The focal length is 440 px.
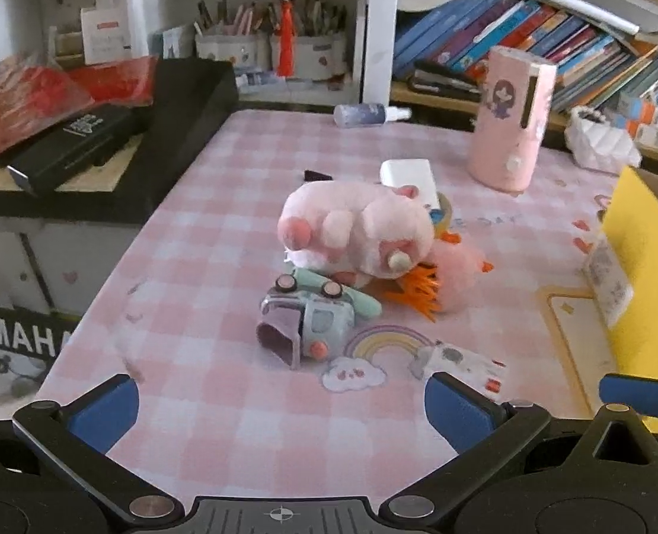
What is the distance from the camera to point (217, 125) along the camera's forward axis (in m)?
0.58

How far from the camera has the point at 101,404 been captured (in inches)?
3.92

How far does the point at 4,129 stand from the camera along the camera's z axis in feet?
1.57

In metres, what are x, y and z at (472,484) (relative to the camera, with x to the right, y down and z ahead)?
(0.025, 0.036, 0.066)

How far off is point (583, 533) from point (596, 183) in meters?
0.65

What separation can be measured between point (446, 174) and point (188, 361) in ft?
1.25

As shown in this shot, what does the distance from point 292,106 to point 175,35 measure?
0.953 ft

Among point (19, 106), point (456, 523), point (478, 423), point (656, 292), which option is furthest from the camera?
point (19, 106)

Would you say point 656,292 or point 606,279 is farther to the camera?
point 606,279

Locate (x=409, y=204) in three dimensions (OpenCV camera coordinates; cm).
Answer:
(5.3, -4.1, 28.7)

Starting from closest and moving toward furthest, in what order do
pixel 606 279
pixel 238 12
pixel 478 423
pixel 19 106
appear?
pixel 478 423 → pixel 606 279 → pixel 19 106 → pixel 238 12

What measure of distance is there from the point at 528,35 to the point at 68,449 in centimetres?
80.0

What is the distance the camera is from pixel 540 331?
0.32 metres

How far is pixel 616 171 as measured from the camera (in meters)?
0.59

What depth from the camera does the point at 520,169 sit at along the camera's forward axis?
0.48m

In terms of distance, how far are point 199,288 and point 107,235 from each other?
2.372 ft

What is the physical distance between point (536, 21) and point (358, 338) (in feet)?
2.12

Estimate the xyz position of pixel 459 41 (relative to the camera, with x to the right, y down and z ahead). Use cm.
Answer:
(22.4, -37.1, 64.5)

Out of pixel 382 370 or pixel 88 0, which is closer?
pixel 382 370

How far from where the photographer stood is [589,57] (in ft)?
2.04

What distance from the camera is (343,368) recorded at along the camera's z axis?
285 mm

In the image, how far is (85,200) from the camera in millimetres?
430

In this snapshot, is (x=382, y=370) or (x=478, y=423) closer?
(x=478, y=423)
